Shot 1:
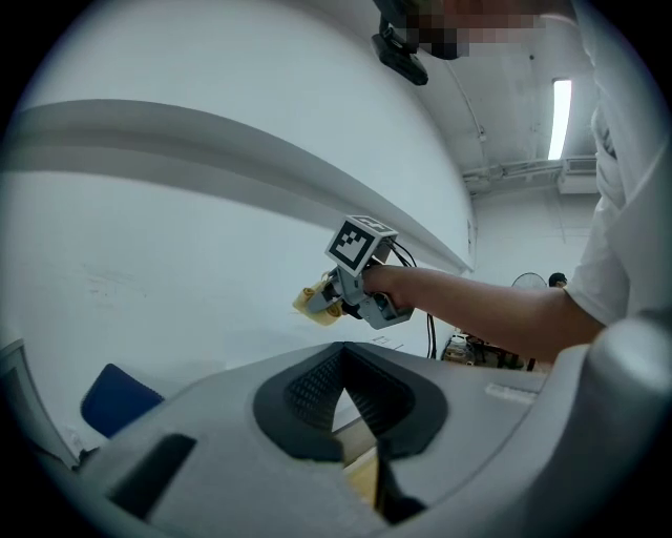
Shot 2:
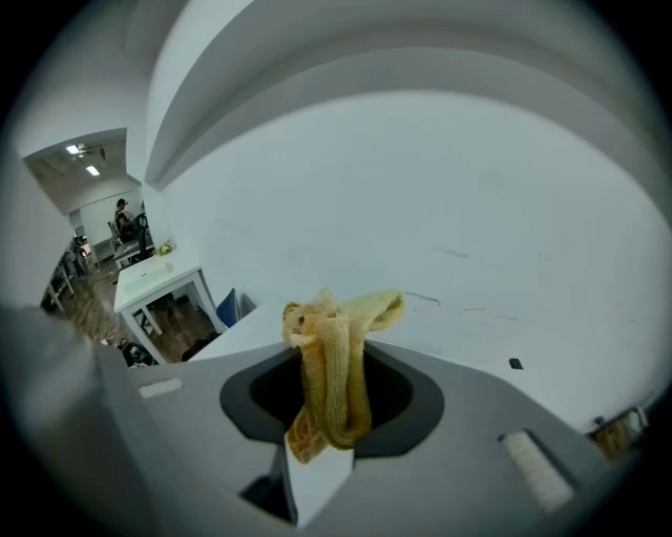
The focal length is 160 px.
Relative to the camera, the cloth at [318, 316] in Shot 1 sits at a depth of 279 mm.
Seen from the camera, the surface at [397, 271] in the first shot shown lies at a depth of 213 mm.
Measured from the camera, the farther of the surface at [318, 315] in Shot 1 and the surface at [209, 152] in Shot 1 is the surface at [209, 152] in Shot 1.
